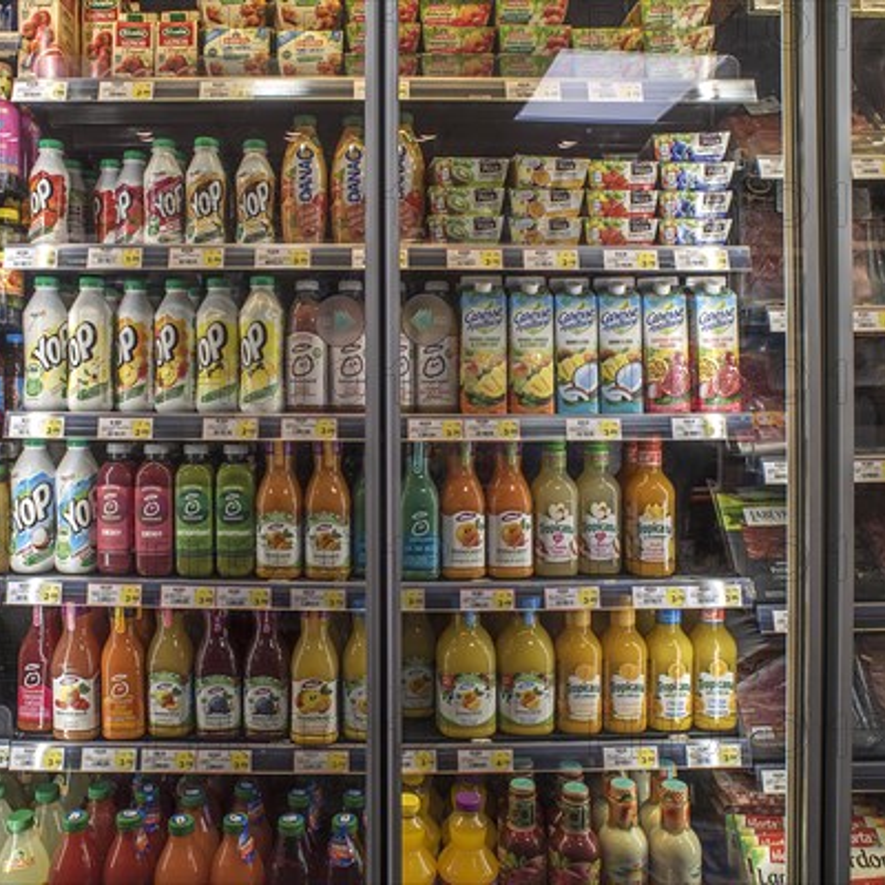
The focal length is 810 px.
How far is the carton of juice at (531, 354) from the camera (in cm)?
191.9
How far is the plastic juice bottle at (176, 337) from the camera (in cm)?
190.1
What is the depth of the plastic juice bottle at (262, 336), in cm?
188.1
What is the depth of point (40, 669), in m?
1.908
